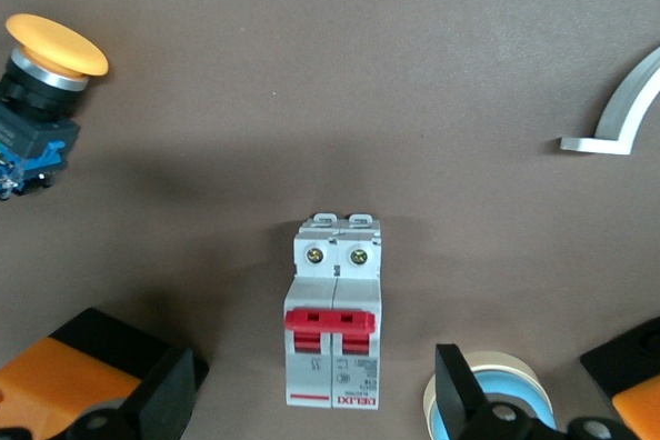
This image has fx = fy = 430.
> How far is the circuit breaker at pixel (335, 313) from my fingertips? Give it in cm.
The distance separating the circuit breaker at pixel (335, 313) from the fingertips is 2.4 cm.
